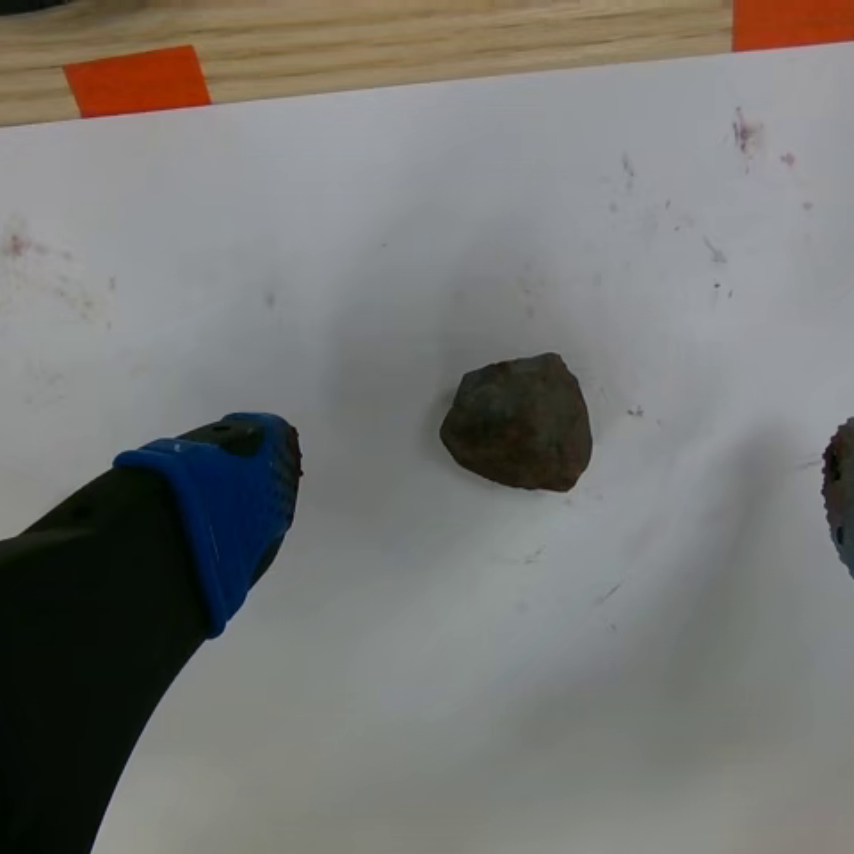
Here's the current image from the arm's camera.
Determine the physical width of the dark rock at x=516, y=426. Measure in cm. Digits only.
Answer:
2.5
